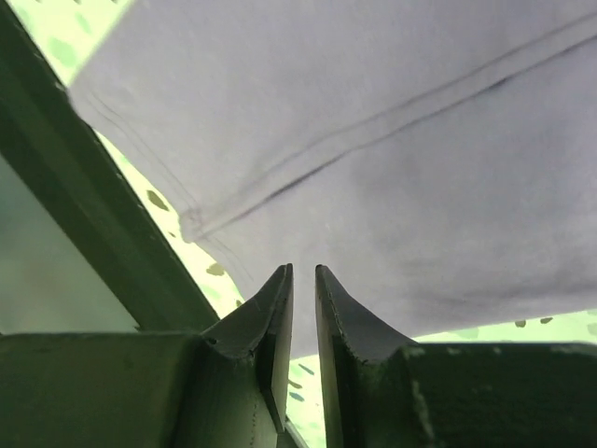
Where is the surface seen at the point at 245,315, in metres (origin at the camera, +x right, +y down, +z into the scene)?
(-0.015, 0.022, 0.092)

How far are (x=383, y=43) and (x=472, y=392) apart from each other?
0.487ft

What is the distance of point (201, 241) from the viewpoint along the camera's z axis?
26.7cm

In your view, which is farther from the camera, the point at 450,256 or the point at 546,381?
the point at 450,256

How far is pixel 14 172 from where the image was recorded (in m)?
0.301

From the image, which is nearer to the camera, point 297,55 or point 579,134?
point 579,134

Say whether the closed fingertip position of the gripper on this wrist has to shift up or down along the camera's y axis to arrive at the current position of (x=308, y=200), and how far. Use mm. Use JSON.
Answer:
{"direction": "up", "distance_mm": 35}

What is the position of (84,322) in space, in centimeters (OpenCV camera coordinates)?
(-26.3, 11.0, 43.1)

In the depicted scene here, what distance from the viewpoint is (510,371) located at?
0.032m

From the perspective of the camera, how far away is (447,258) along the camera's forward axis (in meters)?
0.195

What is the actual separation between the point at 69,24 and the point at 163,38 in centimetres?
6.4

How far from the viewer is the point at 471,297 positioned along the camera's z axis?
0.204 metres

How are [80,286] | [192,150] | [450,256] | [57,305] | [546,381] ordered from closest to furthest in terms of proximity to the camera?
[546,381]
[450,256]
[192,150]
[80,286]
[57,305]

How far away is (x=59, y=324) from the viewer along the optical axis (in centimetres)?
47.4

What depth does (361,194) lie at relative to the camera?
19.3 cm

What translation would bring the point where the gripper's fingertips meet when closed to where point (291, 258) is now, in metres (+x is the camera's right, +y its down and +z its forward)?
(-0.008, 0.001, 0.092)

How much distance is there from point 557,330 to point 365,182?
13.1 cm

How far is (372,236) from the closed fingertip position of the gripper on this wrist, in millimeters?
70

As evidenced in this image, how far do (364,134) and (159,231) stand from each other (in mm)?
179

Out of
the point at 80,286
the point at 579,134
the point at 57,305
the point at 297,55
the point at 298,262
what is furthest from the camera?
the point at 57,305

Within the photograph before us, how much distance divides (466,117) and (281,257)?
0.141 m

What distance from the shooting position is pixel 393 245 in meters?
0.204

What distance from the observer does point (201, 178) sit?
0.231 metres

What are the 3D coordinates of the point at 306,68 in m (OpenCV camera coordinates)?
(0.000, -0.073, 0.166)

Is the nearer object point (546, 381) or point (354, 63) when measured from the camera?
point (546, 381)

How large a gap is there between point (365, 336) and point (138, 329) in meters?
0.369

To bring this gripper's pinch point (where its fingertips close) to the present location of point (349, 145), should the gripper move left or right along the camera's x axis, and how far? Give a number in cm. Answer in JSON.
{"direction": "right", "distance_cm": 2.3}
